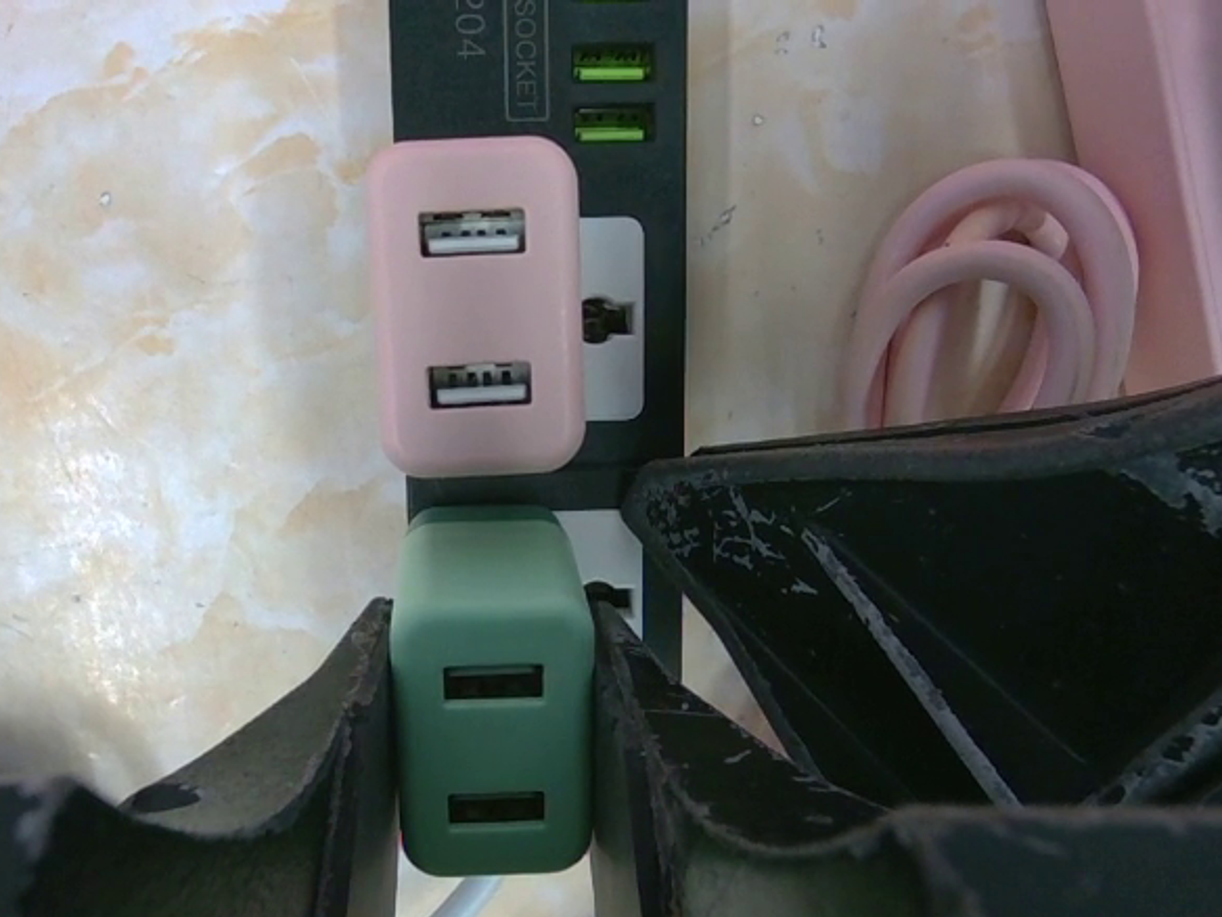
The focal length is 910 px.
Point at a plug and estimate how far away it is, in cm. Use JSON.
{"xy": [473, 210], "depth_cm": 10.4}
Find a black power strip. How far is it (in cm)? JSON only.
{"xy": [559, 72], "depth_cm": 14.4}
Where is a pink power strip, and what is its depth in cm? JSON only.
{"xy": [1170, 61], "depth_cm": 14.8}
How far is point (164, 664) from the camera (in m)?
0.192
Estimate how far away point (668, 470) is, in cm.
13.9
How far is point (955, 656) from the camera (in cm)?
10.7
